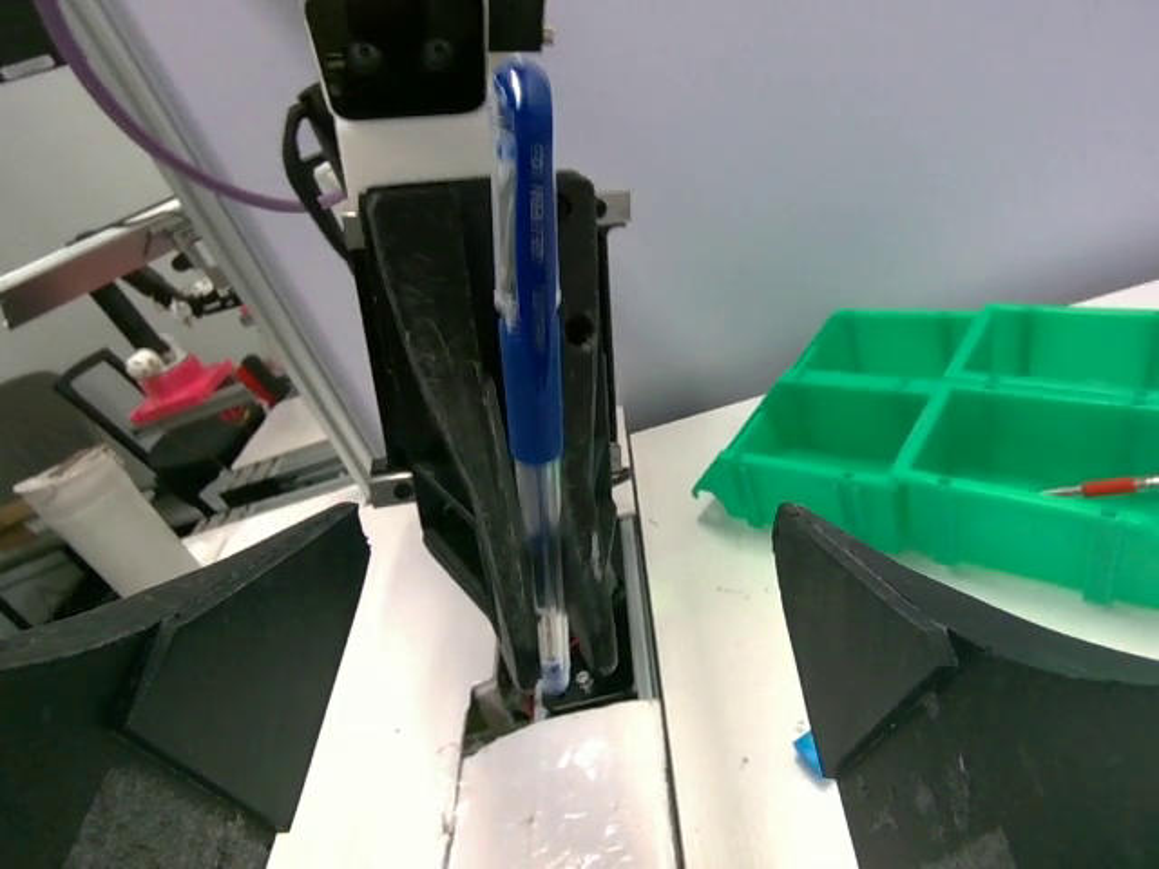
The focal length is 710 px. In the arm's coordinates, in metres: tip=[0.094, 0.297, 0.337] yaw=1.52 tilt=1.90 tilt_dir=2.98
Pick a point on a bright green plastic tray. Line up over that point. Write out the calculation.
Bright green plastic tray: pixel (919, 426)
Going straight down, the gripper lands at: (578, 547)
Error right in the picture ~ 0.174 m
Error up in the picture ~ 0.323 m
Picture right, in the arm's axes = (cos(yaw), sin(yaw)) = (cos(1.52), sin(1.52)) = (0.051, 0.999)
Picture up, in the arm's axes = (-sin(yaw), cos(yaw)) = (-0.999, 0.051)
Move = error right * picture right + error up * picture up = 0.174 * (0.051, 0.999) + 0.323 * (-0.999, 0.051) = (-0.314, 0.190) m
Goal = tip + move = (0.094, 0.297) + (-0.314, 0.190) = (-0.220, 0.487) m
Distance to move = sqrt((-0.314)**2 + 0.190**2) = 0.367 m
Already lined up (within 0.02 m)? 0.367 >= 0.02, so no
